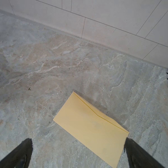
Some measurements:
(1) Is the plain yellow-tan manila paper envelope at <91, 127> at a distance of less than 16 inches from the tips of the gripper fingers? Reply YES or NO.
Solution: YES.
